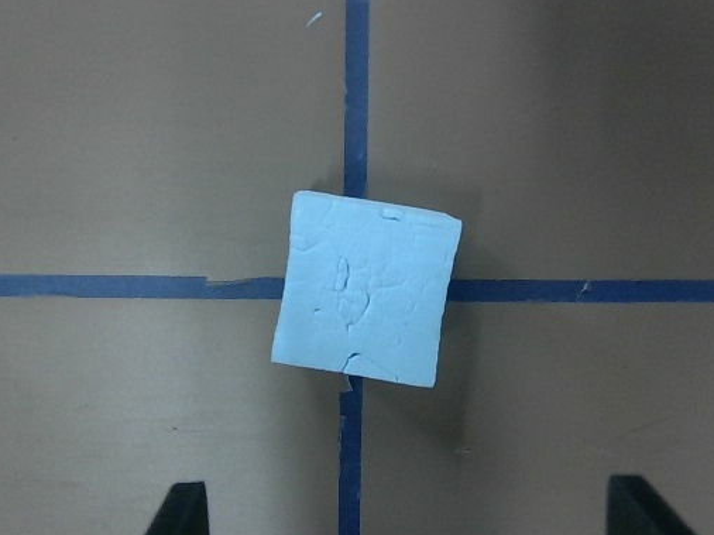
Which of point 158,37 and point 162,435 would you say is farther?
point 162,435

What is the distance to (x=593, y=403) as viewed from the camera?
0.291 metres

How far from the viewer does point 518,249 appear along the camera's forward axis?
0.924ft

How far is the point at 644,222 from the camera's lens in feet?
0.920

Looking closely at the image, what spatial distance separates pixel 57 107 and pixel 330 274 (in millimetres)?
144

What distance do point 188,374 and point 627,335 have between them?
193 mm

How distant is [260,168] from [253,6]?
6.6 cm

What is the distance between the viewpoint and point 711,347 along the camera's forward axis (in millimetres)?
288

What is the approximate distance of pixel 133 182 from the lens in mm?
277

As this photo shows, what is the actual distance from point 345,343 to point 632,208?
143 mm

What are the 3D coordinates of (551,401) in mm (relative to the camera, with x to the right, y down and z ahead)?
(86, 59, 291)

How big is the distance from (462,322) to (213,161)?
127 mm

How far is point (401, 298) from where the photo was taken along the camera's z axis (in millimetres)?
224

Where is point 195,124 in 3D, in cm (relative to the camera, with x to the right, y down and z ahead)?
(-6.8, -6.0, 27.4)

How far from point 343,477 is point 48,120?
0.201m

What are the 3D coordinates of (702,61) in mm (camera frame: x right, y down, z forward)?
(143, -86, 271)

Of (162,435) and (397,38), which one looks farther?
(162,435)

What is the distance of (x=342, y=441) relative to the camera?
0.294 meters

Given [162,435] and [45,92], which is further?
[162,435]

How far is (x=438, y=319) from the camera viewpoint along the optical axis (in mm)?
225

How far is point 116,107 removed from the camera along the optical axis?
0.273 m
